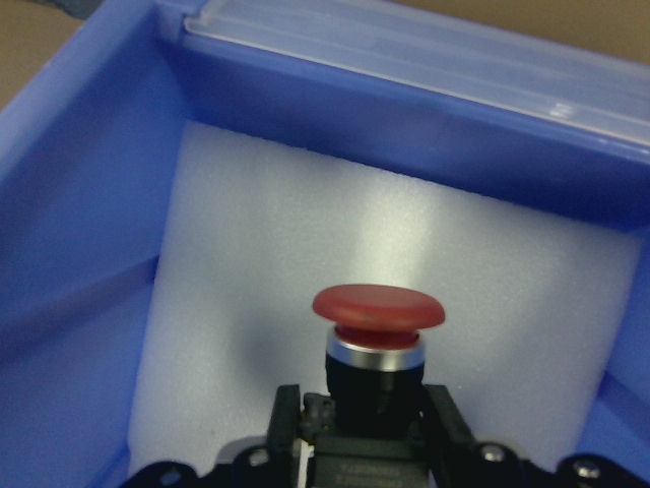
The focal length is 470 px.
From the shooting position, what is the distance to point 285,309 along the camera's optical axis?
0.598 ft

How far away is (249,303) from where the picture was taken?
0.599 ft

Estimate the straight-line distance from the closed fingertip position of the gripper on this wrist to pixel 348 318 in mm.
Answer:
43

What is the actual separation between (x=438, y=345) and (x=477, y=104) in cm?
9.2

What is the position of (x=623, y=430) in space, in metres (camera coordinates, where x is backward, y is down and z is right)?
(-0.160, 0.064, 0.101)

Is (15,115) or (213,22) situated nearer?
(15,115)

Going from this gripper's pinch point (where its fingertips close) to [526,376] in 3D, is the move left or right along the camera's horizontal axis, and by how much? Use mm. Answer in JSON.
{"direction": "right", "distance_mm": 65}

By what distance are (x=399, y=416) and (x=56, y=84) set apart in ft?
0.401

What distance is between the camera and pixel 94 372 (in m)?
0.153

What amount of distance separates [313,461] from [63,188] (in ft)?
0.306

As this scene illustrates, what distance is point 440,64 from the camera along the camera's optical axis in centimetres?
13.7

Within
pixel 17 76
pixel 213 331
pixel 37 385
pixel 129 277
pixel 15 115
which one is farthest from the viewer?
pixel 17 76

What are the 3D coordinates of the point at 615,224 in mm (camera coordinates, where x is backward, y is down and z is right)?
(-169, -7, 104)

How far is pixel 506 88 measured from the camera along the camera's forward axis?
0.135 metres

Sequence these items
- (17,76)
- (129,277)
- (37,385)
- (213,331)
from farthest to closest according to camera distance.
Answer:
(17,76) > (213,331) > (129,277) > (37,385)

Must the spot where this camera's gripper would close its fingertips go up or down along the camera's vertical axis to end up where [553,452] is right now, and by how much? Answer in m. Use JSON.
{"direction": "down", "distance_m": 0.024}

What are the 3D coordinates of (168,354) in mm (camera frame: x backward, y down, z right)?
(-187, 44, -63)

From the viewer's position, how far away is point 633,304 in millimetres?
168

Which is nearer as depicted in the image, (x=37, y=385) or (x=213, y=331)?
(x=37, y=385)

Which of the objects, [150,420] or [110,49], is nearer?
[110,49]

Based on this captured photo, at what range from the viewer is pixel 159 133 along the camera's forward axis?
6.04 inches

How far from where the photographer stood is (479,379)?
18.2cm

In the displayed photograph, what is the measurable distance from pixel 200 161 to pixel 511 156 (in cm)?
10.8

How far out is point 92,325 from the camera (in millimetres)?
144

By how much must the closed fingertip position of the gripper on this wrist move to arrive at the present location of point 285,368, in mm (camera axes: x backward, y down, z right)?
(-26, -9, -28)

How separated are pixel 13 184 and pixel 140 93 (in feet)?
0.165

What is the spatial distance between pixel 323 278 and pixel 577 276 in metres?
0.094
